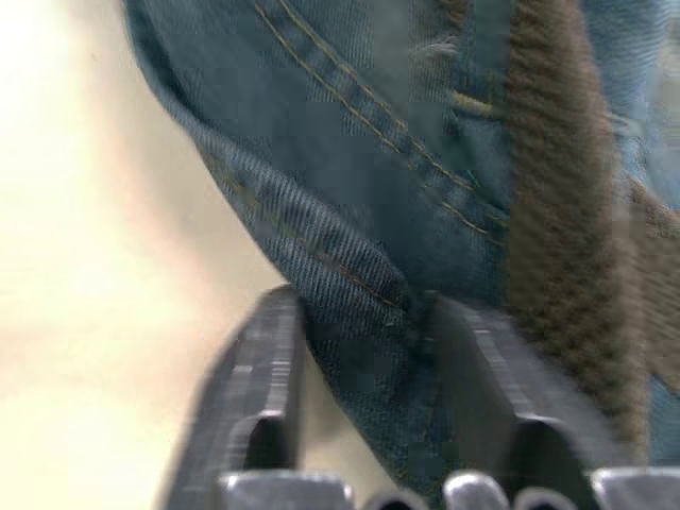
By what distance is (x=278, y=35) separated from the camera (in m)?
0.101

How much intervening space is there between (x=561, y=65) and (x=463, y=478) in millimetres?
79

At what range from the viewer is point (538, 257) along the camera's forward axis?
86 mm

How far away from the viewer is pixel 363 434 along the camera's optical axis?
9.9 centimetres

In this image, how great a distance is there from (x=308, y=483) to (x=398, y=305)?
0.164ft

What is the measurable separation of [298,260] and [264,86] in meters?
0.045

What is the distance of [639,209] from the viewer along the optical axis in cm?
11.1

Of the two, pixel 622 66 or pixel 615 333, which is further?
pixel 622 66

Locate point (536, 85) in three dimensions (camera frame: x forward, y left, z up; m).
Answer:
(0.087, -0.041, 0.035)

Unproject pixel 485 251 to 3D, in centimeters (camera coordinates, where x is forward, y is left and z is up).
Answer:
(9.8, -3.4, 0.1)

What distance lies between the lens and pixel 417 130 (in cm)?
10.2

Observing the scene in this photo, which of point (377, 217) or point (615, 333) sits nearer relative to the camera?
point (615, 333)

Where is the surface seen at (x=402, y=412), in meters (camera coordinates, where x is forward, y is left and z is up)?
(0.097, -0.014, -0.037)

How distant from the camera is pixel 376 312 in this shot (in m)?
0.095

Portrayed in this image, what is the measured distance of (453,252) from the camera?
0.327 ft

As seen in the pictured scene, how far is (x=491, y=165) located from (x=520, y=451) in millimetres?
61

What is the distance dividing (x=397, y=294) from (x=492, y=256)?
2.4 cm

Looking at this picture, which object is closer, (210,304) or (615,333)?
(615,333)

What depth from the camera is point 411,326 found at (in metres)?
0.098

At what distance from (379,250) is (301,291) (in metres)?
0.020

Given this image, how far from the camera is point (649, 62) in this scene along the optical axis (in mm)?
95
